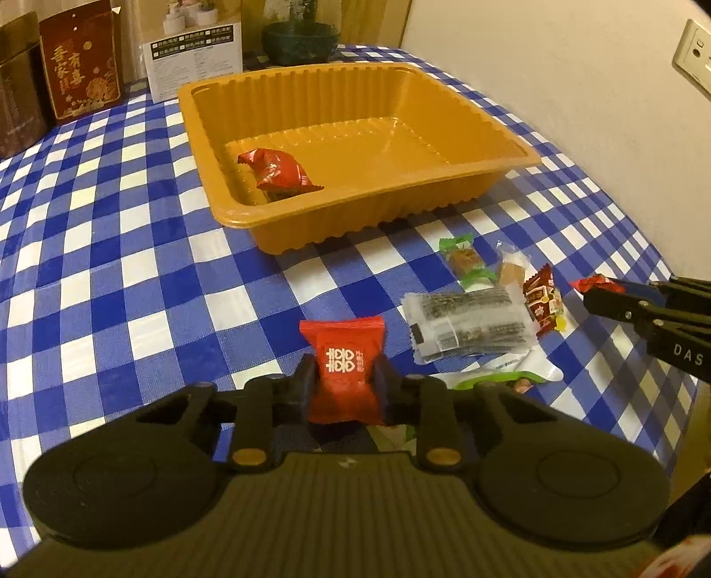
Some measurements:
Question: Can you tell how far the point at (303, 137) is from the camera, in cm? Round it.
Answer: 31 centimetres

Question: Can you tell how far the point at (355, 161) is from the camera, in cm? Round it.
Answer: 30 centimetres

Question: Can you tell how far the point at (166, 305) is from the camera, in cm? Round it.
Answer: 19 centimetres

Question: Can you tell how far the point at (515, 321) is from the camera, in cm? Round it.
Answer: 19 centimetres

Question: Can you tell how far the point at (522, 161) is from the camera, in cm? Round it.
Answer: 24 centimetres

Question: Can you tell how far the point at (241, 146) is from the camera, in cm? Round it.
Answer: 29 centimetres

